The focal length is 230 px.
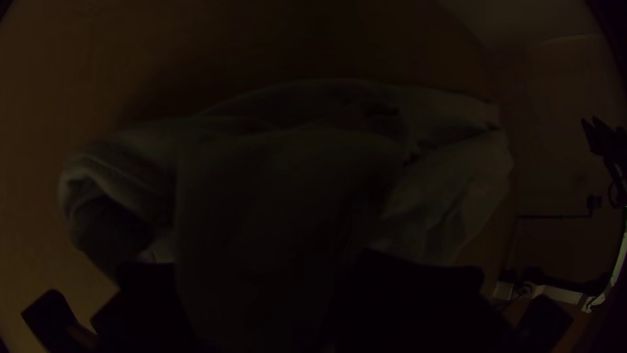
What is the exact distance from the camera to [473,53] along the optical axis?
0.963 feet

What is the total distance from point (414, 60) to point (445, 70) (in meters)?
0.07

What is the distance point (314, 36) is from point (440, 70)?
17.4 centimetres

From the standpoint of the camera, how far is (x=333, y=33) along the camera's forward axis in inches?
5.37

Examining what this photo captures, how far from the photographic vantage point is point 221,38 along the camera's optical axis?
0.10 m

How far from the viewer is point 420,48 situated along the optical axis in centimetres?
18.9

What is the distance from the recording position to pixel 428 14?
0.22 meters

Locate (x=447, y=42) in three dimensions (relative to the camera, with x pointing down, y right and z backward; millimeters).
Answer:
(-200, 215, -230)

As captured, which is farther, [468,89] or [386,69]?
[468,89]

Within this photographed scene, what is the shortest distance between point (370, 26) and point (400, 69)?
46 millimetres

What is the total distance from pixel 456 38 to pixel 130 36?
0.43 m

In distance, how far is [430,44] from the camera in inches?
7.96

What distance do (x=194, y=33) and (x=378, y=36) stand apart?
0.483 feet

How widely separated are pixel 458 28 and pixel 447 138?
0.34m

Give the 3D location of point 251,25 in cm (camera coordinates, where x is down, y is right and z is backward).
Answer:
(-9.3, -2.9, -11.0)

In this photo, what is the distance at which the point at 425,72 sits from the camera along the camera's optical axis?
0.608ft

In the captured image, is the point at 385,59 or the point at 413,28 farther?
the point at 413,28

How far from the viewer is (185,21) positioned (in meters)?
0.09

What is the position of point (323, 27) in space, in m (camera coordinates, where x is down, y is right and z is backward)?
(-0.108, 0.017, -0.133)

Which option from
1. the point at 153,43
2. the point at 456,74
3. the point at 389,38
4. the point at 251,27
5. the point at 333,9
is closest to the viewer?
the point at 153,43

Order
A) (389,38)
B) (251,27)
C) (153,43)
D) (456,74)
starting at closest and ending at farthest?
(153,43)
(251,27)
(389,38)
(456,74)

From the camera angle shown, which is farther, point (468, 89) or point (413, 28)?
point (468, 89)

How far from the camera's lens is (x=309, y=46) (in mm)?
127
